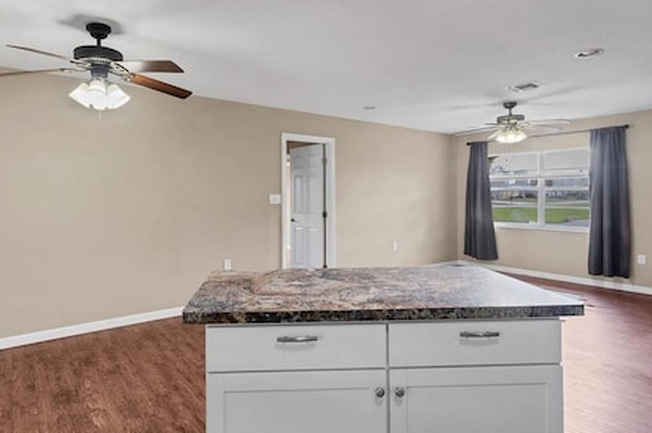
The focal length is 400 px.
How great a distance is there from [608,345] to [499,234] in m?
3.35

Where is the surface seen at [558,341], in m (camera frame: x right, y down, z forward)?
(0.80, 0.43, 1.51)

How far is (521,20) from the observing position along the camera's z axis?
251 cm

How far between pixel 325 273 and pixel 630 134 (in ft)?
18.1

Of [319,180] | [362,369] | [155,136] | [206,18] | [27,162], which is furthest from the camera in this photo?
[319,180]

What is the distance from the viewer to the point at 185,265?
168 inches

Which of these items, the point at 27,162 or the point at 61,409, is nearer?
the point at 61,409

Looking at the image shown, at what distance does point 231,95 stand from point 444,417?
12.4 feet

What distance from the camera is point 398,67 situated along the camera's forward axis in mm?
3413

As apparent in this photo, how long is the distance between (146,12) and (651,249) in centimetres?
630

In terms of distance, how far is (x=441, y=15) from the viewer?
2.41 m

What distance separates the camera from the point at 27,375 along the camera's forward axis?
9.10 feet

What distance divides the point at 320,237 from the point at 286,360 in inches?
170

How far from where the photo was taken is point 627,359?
3421 mm

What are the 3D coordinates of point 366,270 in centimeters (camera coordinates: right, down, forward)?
(19, 26, 203)

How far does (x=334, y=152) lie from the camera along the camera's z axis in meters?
5.59

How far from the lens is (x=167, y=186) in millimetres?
4083

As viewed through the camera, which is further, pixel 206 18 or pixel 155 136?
pixel 155 136

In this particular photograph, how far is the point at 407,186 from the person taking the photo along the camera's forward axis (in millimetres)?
6672

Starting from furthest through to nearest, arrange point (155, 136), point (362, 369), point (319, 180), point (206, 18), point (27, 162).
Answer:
point (319, 180) > point (155, 136) > point (27, 162) > point (206, 18) > point (362, 369)

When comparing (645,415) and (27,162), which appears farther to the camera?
(27,162)

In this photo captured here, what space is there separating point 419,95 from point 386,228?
2489 millimetres

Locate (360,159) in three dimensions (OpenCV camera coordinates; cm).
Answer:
(49, -86, 597)
